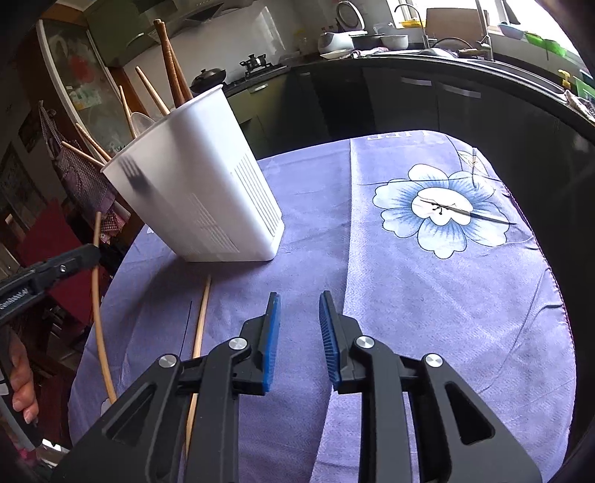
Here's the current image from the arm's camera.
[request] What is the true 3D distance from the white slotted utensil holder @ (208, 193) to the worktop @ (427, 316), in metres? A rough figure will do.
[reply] The distance is about 0.18 m.
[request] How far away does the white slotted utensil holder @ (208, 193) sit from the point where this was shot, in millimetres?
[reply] Its depth is about 161 mm.
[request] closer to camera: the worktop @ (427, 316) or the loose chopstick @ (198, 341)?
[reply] The worktop is in front.
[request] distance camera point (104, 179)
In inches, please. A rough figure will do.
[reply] Close to 36 in.
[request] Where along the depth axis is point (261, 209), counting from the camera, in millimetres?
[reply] About 200 mm.
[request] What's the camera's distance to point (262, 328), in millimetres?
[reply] Roughly 91 mm.
